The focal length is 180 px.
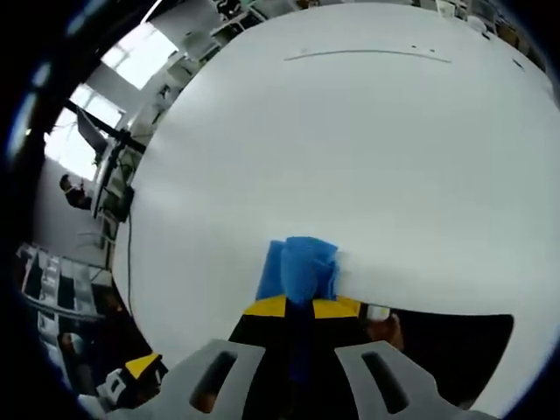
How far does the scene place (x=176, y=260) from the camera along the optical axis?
20.8cm

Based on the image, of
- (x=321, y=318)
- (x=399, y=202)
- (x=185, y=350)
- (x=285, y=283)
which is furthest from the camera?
(x=185, y=350)

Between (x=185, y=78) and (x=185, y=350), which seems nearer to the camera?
(x=185, y=350)

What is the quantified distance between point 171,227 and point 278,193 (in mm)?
179

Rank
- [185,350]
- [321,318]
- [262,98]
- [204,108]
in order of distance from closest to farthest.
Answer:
1. [321,318]
2. [185,350]
3. [262,98]
4. [204,108]

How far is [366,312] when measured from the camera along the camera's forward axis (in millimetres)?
109

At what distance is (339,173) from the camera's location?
15.4 cm

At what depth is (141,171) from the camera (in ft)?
1.262

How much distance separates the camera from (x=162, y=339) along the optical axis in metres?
0.186

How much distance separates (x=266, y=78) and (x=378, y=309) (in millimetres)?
352

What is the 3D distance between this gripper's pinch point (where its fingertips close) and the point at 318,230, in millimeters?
47

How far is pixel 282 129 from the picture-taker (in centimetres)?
19.7

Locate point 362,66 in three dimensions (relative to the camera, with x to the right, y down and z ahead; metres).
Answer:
(0.101, -0.207, 0.183)

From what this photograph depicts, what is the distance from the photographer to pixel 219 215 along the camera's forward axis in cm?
19.5

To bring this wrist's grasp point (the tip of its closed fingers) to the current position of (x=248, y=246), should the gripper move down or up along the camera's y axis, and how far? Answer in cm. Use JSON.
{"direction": "up", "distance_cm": 2.5}

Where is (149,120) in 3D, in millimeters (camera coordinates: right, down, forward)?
(-3401, -2242, 3015)

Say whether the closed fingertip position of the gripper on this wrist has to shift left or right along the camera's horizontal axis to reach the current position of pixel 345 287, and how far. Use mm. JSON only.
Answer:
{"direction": "right", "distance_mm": 29}

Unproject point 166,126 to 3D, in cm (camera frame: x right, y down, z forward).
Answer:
(-35.7, -25.1, 39.8)

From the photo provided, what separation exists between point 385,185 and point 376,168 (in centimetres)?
1.7

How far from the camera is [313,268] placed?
4.22 inches

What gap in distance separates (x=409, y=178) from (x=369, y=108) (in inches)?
3.58

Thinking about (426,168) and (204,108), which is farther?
(204,108)

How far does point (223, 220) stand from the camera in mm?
190

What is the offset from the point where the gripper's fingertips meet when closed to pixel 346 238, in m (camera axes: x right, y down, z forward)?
(0.032, -0.036, 0.009)

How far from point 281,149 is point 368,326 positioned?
0.183 m

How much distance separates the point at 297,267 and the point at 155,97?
5095mm
